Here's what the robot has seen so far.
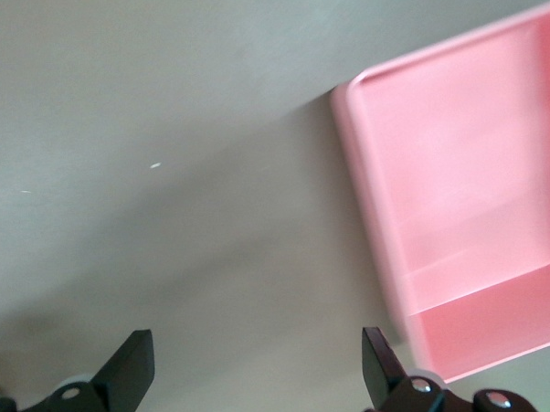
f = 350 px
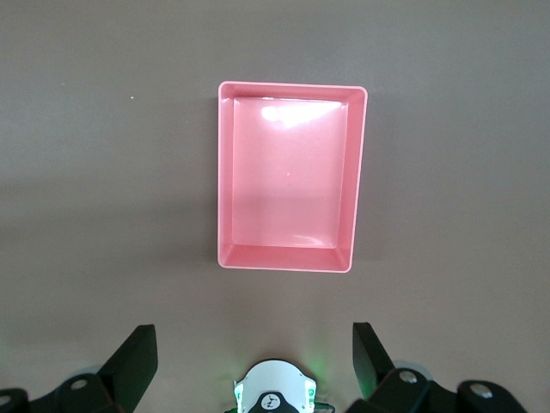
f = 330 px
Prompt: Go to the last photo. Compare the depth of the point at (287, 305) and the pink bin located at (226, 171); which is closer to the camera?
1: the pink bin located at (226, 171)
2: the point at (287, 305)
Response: 1

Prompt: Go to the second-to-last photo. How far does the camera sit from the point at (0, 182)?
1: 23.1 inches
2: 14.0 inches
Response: 2

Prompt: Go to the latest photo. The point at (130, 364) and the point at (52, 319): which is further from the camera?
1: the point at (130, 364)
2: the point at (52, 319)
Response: 2

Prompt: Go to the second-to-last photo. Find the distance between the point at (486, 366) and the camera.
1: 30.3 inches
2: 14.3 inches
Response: 2

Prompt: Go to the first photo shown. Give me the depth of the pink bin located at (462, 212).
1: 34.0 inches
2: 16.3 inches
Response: 2

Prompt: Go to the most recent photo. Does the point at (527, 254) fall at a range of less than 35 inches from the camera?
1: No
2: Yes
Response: 2

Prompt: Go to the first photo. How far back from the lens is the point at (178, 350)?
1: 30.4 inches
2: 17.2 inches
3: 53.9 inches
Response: 2

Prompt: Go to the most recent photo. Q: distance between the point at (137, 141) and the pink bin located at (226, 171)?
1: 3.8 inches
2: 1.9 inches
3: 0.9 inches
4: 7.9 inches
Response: 4

